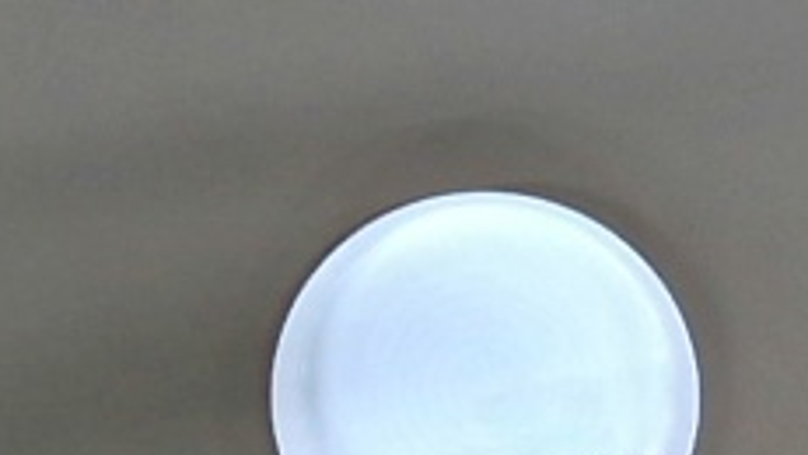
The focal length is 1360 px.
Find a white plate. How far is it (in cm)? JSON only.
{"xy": [480, 344], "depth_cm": 59.3}
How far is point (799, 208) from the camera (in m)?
0.590
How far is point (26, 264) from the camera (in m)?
0.590
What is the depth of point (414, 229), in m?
0.583
